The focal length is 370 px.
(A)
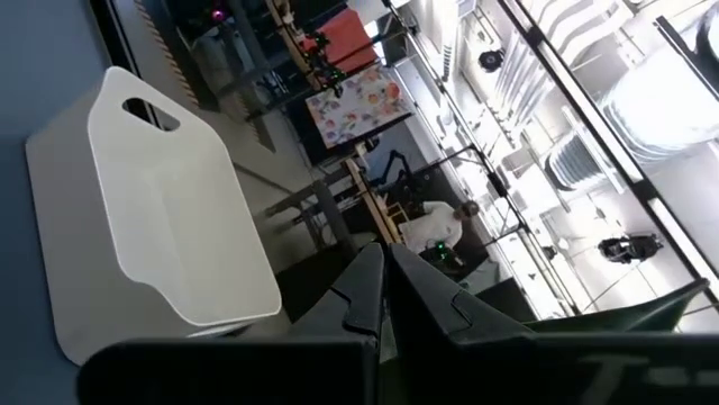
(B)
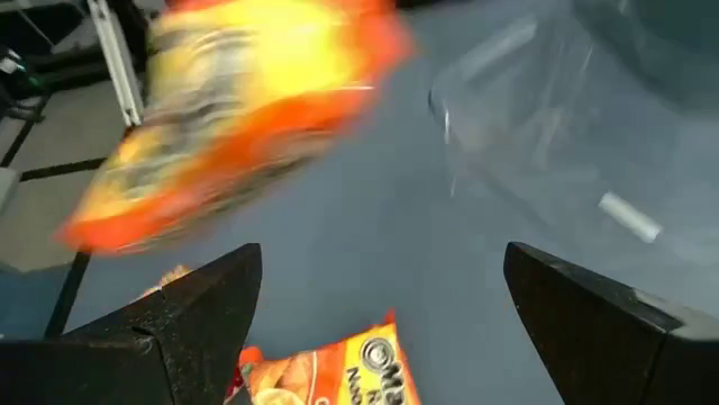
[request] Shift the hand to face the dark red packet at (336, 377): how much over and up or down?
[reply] 2.4 cm to the left, then 12.9 cm down
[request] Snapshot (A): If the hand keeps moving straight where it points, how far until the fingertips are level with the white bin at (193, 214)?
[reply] 22.3 cm
